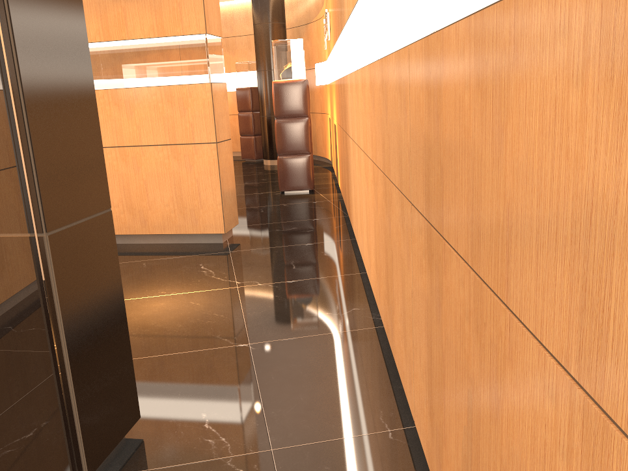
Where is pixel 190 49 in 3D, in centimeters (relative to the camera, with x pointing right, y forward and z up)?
(-106, 495, 160)

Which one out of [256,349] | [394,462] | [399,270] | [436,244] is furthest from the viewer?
[256,349]

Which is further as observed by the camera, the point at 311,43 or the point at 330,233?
the point at 311,43

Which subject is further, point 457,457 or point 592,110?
point 457,457

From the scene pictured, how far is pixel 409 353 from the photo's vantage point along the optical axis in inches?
86.4

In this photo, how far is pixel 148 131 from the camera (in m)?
5.20

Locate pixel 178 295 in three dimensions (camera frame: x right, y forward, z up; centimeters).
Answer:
(-94, 402, -42)

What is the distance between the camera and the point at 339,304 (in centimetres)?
367

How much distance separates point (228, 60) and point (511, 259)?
12604 mm

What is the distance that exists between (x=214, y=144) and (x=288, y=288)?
175cm

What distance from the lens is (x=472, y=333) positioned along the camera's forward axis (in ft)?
4.10

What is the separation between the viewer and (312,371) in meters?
2.81

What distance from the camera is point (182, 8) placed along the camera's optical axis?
192 inches

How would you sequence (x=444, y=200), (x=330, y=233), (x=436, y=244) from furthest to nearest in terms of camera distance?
(x=330, y=233)
(x=436, y=244)
(x=444, y=200)

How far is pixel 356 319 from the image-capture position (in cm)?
342

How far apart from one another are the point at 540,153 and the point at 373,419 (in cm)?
178

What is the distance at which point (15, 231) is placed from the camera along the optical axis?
1667mm

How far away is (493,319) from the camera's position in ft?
3.57

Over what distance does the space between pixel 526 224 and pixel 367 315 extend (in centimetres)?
263

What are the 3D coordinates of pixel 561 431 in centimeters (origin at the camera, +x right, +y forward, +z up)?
(34, 80, -27)

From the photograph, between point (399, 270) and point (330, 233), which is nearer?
point (399, 270)

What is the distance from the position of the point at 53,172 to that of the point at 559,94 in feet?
5.17

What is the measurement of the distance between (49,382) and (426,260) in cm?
124
